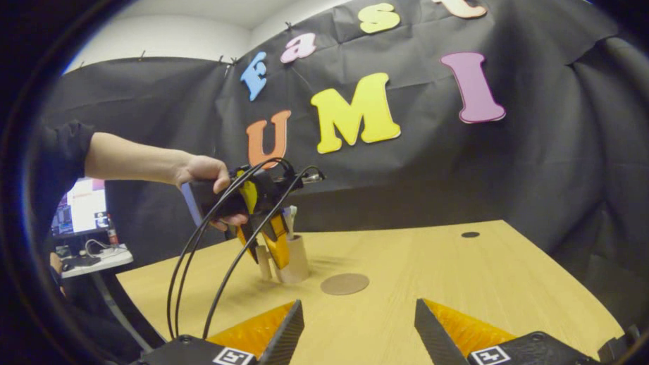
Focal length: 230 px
Query: camera to the point at x=311, y=360 distance pls
Answer in a sentence.
Result: The camera is separated from the point at x=311, y=360 by 6.8 inches.
Query: please estimate depth for the point at x=311, y=285
Answer in a sentence.
Result: The distance from the camera to the point at x=311, y=285 comes out to 15.2 inches.
Query: Please verify whether the lens is less than 30 inches from the point at x=220, y=83. (yes/no)
Result: no
Query: I need to know which of the point at x=392, y=227 and the point at x=230, y=319 is farther from the camera. Answer in a sentence.
Result: For the point at x=392, y=227 versus the point at x=230, y=319, the deeper object is the point at x=392, y=227.
Query: what is distance of the point at x=308, y=144 to the camera
Answer in a sentence.
Result: The distance between the lens and the point at x=308, y=144 is 36.2 inches.
Query: How much distance separates the camera from the point at x=244, y=141? Answer in a sentence.
Result: Judging by eye, the point at x=244, y=141 is 47.5 inches from the camera.
Query: how far away is the point at x=308, y=144 from the point at x=311, y=285
Answer in a sentence.
Result: The estimated distance from the point at x=308, y=144 to the point at x=311, y=285 is 26.1 inches.
